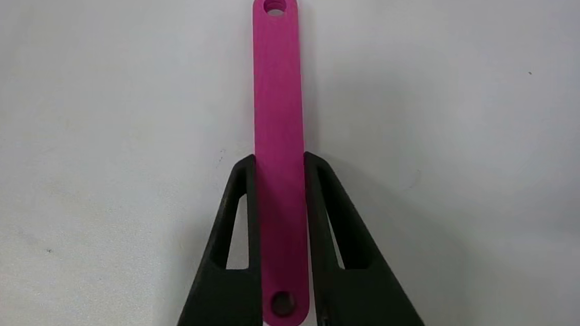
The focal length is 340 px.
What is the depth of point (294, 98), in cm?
12.2
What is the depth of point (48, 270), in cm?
12.7
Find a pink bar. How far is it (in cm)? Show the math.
Pixel: (278, 121)
Opposite edges: (255, 161), (303, 159)
Apparent size = sqrt((303 - 255)^2 + (161 - 159)^2) = 48 px
True size: about 1.7 cm
Depth = focal length * true size / apparent size = 340 * 1.7 / 48 = 12.0 cm
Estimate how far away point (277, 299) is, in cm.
11.7
